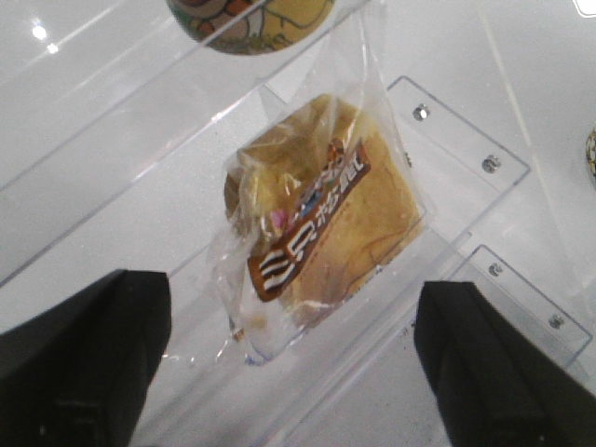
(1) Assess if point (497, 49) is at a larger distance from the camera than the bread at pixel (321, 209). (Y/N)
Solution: Y.
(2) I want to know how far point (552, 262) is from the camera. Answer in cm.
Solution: About 31.8cm.
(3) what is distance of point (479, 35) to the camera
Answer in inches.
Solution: About 16.1in.
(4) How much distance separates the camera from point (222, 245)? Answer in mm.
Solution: About 163mm.
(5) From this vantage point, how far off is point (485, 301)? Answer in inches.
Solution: About 4.0in.
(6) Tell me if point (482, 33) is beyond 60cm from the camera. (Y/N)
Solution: N.
